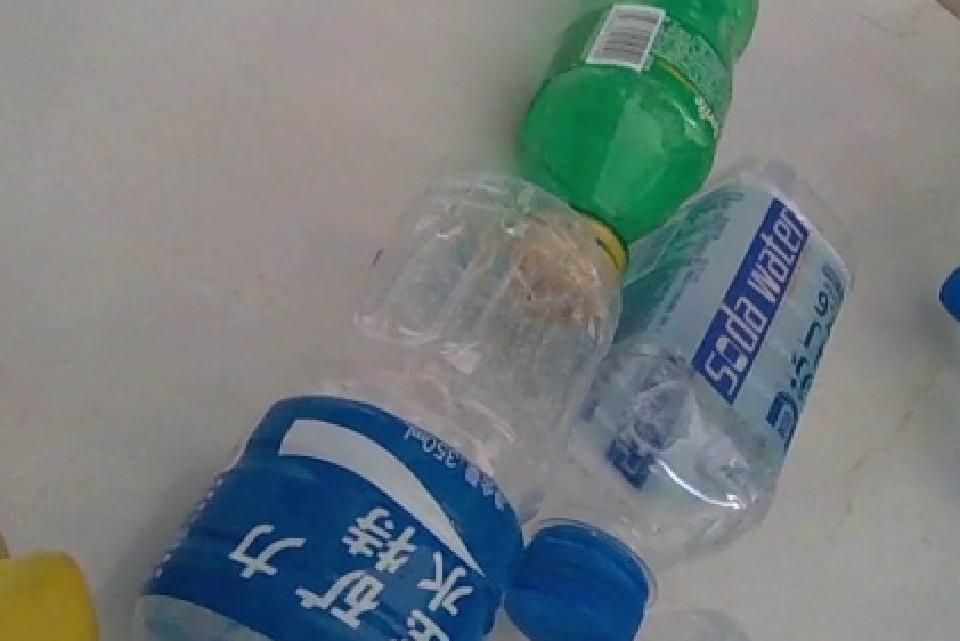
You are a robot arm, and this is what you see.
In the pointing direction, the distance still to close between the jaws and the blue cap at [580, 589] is 0.080 metres.
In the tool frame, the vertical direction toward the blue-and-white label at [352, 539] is down.
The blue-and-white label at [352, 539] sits 0.067 metres from the gripper's fingertips.
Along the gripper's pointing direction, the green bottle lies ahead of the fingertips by 0.178 metres.
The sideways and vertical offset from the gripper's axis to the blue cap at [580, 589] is 0.011 metres right and 0.080 metres down.
